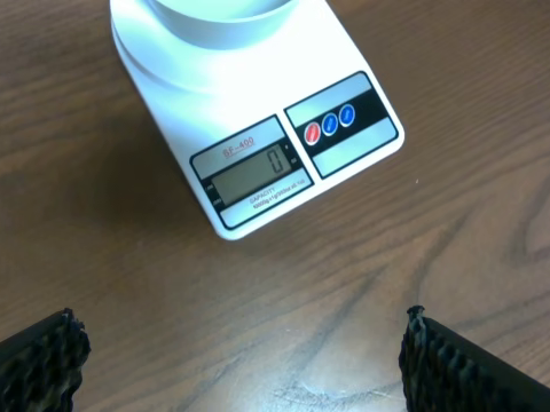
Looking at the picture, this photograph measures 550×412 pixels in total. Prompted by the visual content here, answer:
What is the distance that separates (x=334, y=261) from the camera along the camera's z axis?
262 mm

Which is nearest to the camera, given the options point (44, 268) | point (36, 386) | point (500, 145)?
point (36, 386)

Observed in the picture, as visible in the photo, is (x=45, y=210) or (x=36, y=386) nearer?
(x=36, y=386)

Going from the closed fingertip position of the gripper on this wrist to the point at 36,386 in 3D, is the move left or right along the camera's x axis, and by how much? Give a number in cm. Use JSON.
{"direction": "left", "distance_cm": 4.5}

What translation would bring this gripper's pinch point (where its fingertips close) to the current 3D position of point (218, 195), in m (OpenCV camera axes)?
(-0.029, -0.041, 0.147)

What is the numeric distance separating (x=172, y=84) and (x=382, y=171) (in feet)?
0.526

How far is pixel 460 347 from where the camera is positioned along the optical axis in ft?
0.277

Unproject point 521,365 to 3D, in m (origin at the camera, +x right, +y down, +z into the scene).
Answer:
(0.169, 0.110, 0.267)

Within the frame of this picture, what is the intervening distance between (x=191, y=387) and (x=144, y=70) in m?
0.207

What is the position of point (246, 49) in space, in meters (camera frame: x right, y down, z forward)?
(-0.018, -0.101, 0.239)

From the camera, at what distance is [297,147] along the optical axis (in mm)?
256

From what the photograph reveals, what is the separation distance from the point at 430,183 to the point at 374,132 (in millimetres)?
60

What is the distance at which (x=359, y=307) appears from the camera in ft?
0.849

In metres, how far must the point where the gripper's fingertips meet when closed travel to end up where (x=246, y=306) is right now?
0.157

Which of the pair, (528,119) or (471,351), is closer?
(471,351)

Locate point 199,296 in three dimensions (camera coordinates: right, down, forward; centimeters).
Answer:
(-5.0, 6.1, 24.5)

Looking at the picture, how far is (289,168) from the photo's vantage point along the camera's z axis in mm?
253

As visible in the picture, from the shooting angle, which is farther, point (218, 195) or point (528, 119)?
point (528, 119)

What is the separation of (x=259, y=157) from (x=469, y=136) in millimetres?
167

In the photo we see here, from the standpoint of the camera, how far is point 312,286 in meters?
0.257

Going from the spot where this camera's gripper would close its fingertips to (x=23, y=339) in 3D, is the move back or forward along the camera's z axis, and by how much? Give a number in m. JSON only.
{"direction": "back", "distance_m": 0.020}

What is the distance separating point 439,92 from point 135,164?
9.39 inches

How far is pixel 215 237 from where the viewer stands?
254mm

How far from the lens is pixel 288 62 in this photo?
258 mm

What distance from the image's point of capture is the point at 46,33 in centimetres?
26.5

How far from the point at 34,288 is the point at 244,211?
0.146 m

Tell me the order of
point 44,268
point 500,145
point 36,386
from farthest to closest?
point 500,145
point 44,268
point 36,386
